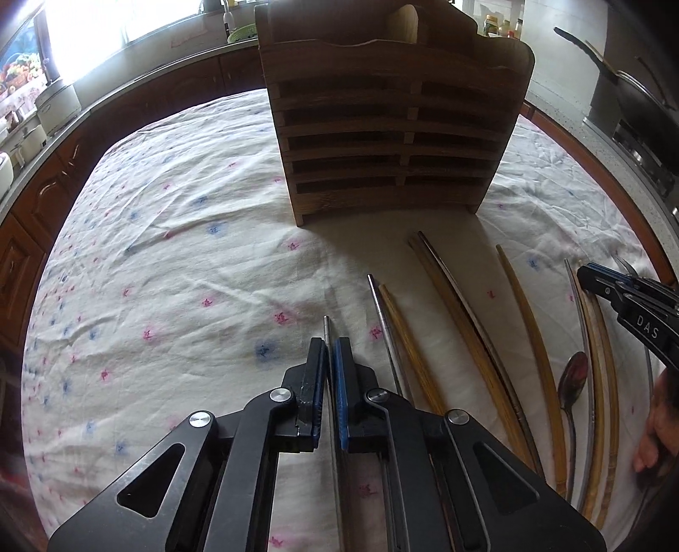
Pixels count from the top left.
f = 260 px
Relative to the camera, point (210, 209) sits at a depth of 18 cm.
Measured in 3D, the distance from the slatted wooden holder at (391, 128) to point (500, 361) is 14 cm.
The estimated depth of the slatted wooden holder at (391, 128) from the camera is 12 cm.
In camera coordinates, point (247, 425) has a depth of 6 cm.
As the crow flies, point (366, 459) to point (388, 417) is 5 cm.
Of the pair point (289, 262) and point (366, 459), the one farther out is point (289, 262).
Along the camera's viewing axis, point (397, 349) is 12 cm out.
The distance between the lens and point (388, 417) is 7 cm.
